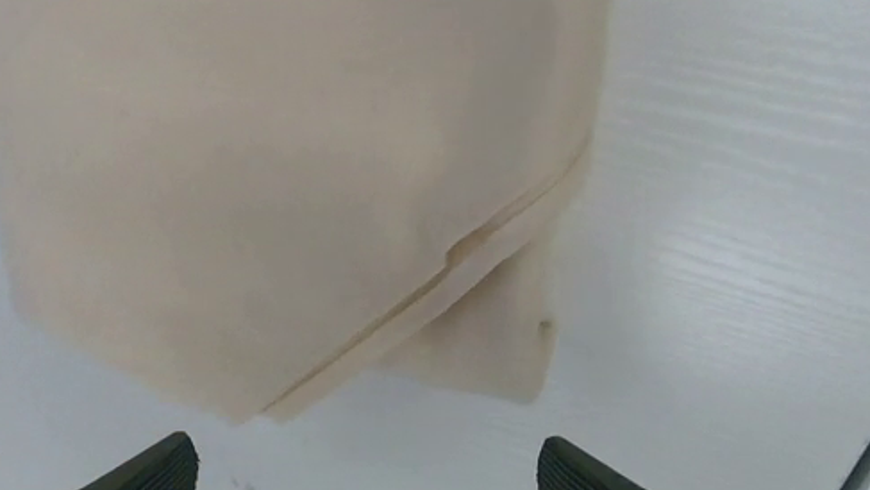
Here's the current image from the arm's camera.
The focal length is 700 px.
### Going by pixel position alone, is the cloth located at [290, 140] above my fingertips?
Yes

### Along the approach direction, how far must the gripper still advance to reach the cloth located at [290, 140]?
116 mm

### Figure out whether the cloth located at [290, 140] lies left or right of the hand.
Left

